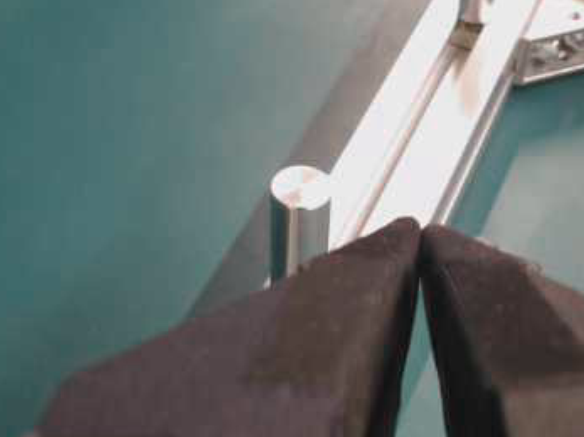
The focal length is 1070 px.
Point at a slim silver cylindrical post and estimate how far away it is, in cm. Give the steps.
Pixel: (300, 192)
Opposite edges: (272, 223), (329, 224)
Span in pixels = √((329 - 272)² + (224 - 223)²) = 57 px
True span ≈ 1.1 cm
Distance = focal length × true span / span in pixels = 1070 × 1.1 / 57 = 20.6 cm
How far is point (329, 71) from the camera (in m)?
0.350
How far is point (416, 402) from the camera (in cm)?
26.9
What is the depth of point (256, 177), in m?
0.316
